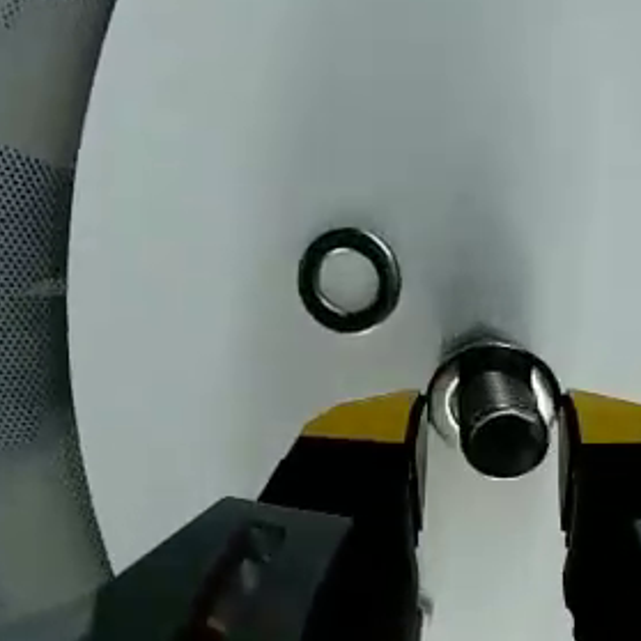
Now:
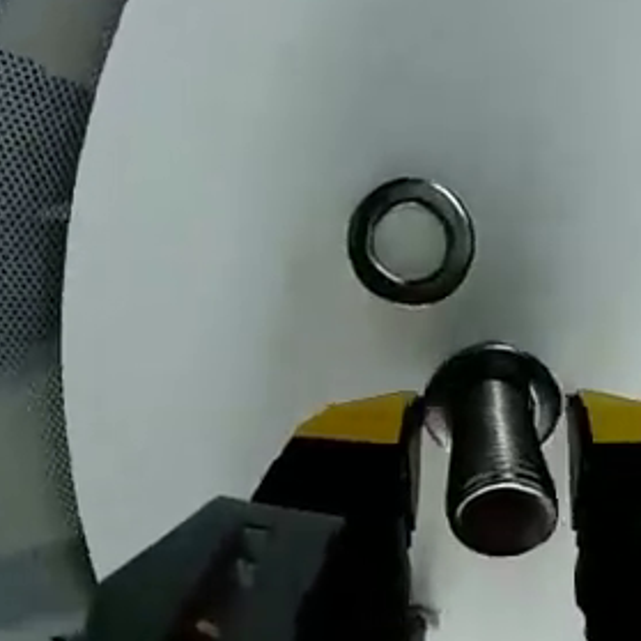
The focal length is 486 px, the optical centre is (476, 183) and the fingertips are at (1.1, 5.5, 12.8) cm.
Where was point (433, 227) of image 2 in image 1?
[366, 266]
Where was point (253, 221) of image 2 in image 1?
[222, 273]
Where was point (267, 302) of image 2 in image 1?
[242, 340]
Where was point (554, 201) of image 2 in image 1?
[492, 221]
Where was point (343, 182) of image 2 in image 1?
[291, 229]
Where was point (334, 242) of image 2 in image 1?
[288, 283]
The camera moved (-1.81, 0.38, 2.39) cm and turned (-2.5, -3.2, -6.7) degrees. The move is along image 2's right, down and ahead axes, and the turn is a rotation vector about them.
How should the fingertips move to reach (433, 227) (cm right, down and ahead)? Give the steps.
Match in image 1: (366, 266)
Lens distortion: small
Without the rotation = (366, 266) rotated by (2.5, 3.2, 6.7) degrees = (387, 232)
Shift in x = 387 − 433 = -46 px
Pixels from centre = 387 − 476 = -89 px
Depth = (focal length × move right − pixels from centre × move ahead) ÷ shift = (486 × (-1.81) − (-89) × 2.39) ÷ (-46) = (-879.66 − (-212.71)) ÷ (-46) = -666.95 ÷ (-46) = 14.5 cm
Right of the camera = (x − centre x) × depth ÷ focal length = (433 − 476) × 14.5 ÷ 486 = -1.3 cm
Down from the camera = (y − centre y) × depth ÷ focal length = (227 − 183) × 14.5 ÷ 486 = 1.3 cm
From the fingertips = (right, down, depth) − fingertips = (-1.3, 1.3, 14.5) − (1.1, 5.5, 12.8) = (-2.4, -4.2, 1.7) cm
If I closed now, would that point be between the fingertips? no
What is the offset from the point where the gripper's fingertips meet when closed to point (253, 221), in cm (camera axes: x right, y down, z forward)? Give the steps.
Match in image 1: (222, 273)
Lens distortion: too large to triangulate
Depth ≈ 13.9 cm
Right of the camera ≈ -6.9 cm
Down from the camera ≈ 1.2 cm
From the fingertips = (right, down, depth) − fingertips = (-6.9, 1.2, 13.9) − (1.1, 5.5, 12.8) = (-8.0, -4.3, 1.1) cm
If I closed now, would that point be between the fingertips? no
